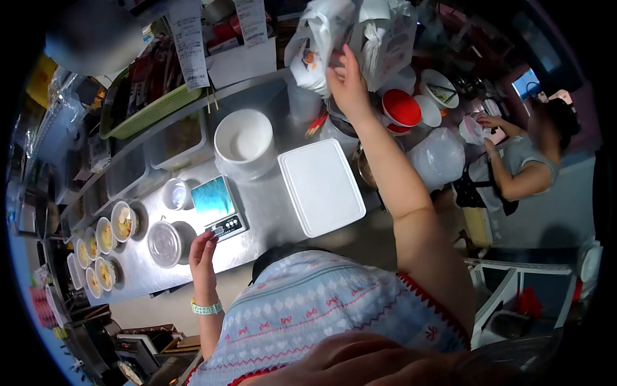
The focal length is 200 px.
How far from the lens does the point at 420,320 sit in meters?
0.15

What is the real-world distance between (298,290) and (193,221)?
51.3cm

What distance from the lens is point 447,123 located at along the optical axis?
32.75 inches

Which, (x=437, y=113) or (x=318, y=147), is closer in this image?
(x=318, y=147)

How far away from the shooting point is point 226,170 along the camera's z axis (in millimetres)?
621

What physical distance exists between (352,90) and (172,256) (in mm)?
707

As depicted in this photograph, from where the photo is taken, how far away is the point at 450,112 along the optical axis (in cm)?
83.8

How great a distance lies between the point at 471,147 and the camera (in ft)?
2.69

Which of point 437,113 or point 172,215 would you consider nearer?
point 172,215

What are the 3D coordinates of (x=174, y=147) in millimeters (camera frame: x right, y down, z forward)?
(-550, -194, 667)

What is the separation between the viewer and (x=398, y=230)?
346 mm

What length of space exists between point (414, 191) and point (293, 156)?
0.36m

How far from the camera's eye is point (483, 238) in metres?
1.33

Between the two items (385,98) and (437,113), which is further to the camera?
(437,113)

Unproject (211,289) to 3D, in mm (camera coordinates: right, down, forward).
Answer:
(-215, 213, 369)

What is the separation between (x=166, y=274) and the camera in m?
0.59

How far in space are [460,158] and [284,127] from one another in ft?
2.13

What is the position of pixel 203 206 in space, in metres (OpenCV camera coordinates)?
(-0.355, 0.040, 0.614)

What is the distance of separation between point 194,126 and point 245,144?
0.984 ft

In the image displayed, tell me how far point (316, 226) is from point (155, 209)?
64.8cm

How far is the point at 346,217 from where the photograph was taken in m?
0.56
